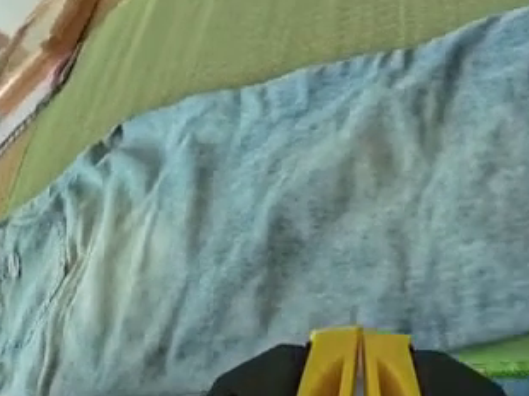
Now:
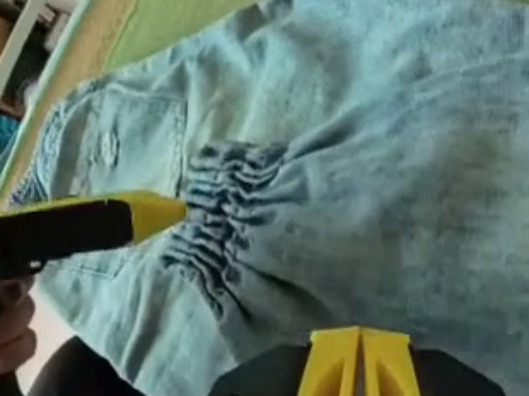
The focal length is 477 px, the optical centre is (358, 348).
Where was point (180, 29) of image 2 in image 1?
[54, 173]
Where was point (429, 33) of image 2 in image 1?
[196, 122]
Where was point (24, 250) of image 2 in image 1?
moved
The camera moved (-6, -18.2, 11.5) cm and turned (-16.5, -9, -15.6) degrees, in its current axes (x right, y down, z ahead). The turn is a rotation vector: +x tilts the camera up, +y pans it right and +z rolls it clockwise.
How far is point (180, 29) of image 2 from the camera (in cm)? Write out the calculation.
In image 1: (54, 173)
Lens distortion: too large to triangulate
Depth ≈ 47.7 cm
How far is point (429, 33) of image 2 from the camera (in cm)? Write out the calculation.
In image 1: (196, 122)
Lens distortion: too large to triangulate
Depth ≈ 25.1 cm
